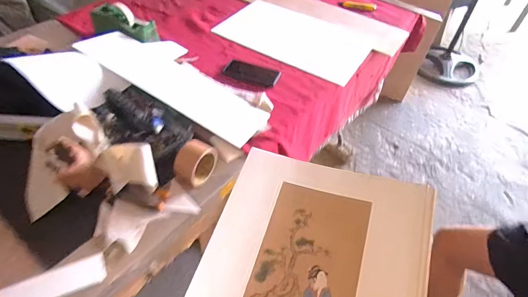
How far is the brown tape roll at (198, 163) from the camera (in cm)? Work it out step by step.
Edges: (205, 143), (182, 184)
Physical size ≈ 10.4 cm
Size in pixels = √((205 − 182)² + (184 − 143)²) = 47 px
Focal length ≈ 350 px
Distance = focal length × physical size / size in pixels = 350 × 10.4 / 47 = 77.4 cm
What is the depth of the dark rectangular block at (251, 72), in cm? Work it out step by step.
Edges: (224, 67), (277, 82)
Physical size ≈ 16.5 cm
Size in pixels = √((277 − 224)² + (82 − 67)²) = 55 px
Distance = focal length × physical size / size in pixels = 350 × 16.5 / 55 = 105.0 cm
